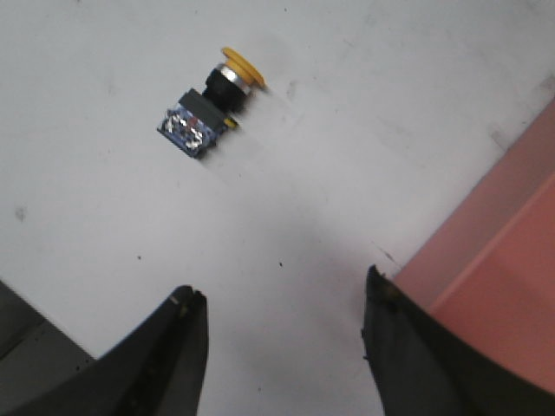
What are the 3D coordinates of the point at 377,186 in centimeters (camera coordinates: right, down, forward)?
(7.8, -0.8, 32.3)

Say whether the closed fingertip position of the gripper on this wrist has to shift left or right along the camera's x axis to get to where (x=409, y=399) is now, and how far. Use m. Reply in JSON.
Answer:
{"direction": "right", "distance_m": 0.023}

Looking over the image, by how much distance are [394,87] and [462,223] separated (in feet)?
0.367

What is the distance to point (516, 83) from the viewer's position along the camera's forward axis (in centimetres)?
32.0

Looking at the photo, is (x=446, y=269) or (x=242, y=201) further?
(x=242, y=201)

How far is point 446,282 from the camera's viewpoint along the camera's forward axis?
0.229 m

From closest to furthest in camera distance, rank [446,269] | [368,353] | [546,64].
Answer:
[368,353] → [446,269] → [546,64]

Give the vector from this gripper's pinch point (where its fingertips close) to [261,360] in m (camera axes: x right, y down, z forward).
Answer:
(-0.013, 0.091, 0.207)

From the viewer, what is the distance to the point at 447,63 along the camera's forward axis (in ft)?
1.051

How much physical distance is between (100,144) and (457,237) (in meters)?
0.260

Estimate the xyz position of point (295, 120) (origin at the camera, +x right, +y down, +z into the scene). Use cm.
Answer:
(1.5, -5.9, 32.3)

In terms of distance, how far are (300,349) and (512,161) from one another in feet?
0.657

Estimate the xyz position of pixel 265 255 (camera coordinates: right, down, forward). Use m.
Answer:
(-0.007, 0.044, 0.324)

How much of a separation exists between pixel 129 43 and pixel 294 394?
29.1cm

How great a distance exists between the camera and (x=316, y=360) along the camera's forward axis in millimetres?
324

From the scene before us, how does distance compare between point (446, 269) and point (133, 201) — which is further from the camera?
point (133, 201)

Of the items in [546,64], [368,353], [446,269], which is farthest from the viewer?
[546,64]

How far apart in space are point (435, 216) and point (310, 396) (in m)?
0.165

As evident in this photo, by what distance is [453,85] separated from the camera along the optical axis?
32.1 cm

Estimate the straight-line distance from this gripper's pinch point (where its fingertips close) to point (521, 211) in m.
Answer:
0.163

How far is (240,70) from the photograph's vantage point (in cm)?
29.3

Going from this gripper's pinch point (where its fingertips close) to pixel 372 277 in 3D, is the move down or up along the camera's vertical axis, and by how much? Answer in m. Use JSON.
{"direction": "down", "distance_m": 0.021}

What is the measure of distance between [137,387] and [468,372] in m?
0.054

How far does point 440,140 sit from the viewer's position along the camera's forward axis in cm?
32.1

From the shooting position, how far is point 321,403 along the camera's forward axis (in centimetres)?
32.4

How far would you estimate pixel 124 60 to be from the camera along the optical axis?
322mm
